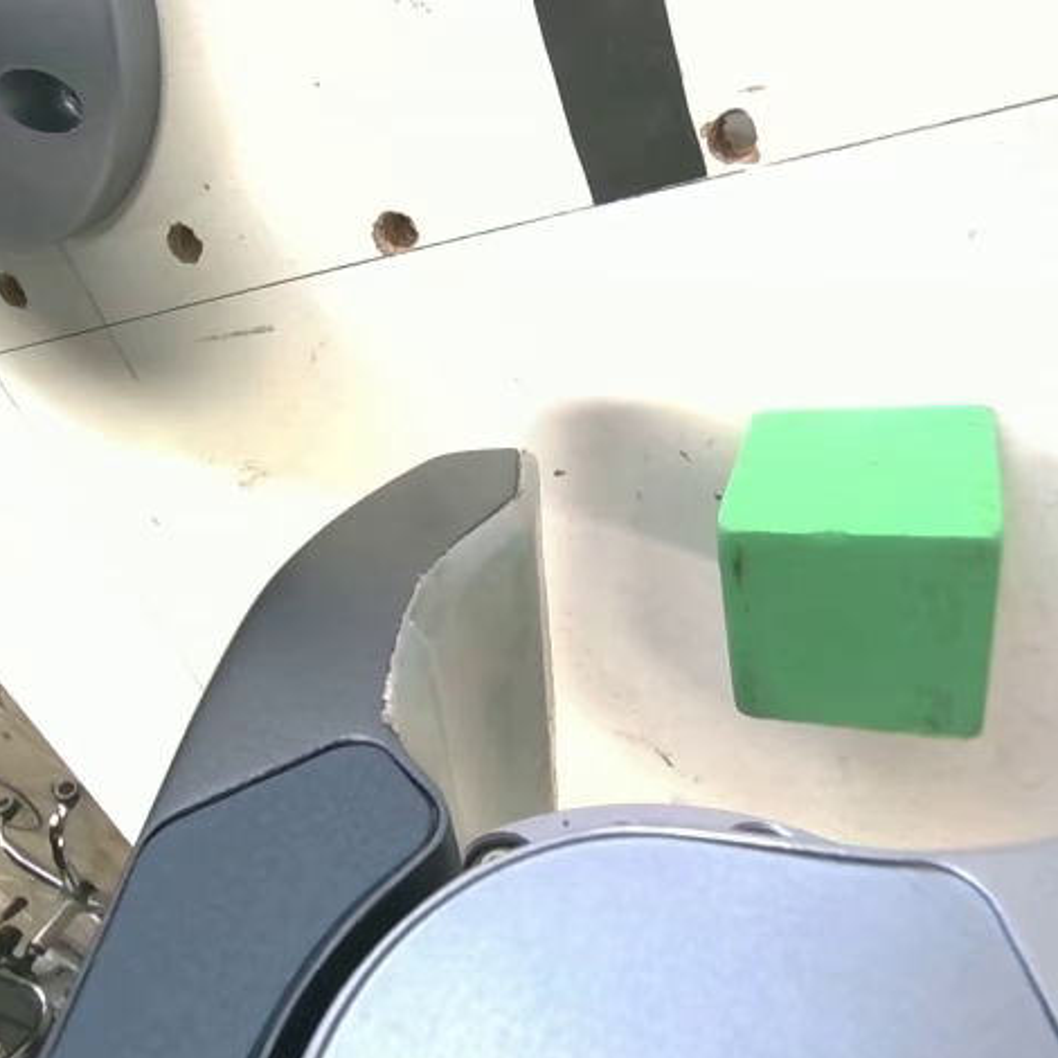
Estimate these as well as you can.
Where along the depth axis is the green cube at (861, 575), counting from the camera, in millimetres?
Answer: 128 mm
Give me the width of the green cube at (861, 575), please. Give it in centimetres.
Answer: 4 cm
